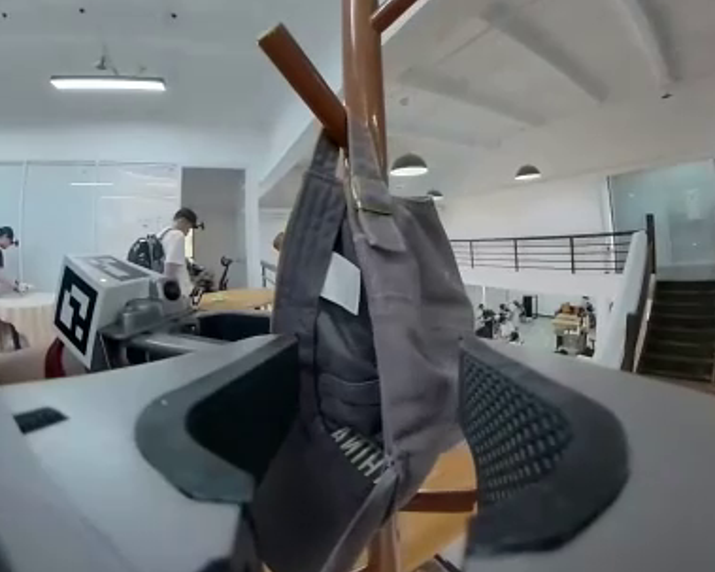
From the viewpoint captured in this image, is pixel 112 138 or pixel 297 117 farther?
pixel 112 138

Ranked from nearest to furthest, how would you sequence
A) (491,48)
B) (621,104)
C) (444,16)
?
(444,16), (491,48), (621,104)

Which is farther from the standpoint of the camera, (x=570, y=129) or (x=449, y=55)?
(x=570, y=129)

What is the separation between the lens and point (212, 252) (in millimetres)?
3458

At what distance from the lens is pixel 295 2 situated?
1685 mm

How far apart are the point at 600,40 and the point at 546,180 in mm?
2821

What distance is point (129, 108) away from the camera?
2363mm

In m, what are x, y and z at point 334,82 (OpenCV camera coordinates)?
(-0.146, -1.148, 1.355)

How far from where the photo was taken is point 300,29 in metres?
1.909

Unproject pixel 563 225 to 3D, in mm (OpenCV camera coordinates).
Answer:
(3701, -906, 4366)

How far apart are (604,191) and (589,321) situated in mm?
2427

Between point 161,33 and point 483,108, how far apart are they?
4147mm

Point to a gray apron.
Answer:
(366, 295)

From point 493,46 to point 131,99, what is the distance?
414.7 centimetres

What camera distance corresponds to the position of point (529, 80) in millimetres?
2701

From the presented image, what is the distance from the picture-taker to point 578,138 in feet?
11.756

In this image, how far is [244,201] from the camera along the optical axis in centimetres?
318.4

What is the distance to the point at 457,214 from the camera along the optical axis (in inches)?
256.83
